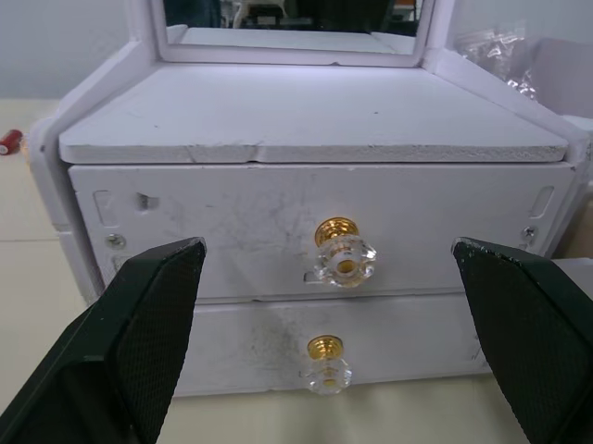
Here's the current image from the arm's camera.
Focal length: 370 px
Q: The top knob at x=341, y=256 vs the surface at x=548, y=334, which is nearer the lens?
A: It looks like the surface at x=548, y=334 is nearer.
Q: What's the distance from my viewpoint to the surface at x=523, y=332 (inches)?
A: About 2.8 inches from the camera.
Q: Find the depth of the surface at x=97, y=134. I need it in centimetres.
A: Estimated at 10.4 centimetres.
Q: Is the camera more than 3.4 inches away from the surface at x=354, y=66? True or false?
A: True
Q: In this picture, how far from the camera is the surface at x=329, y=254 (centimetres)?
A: Its depth is about 10.9 centimetres.
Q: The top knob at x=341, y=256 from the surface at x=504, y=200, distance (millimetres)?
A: ~57 millimetres
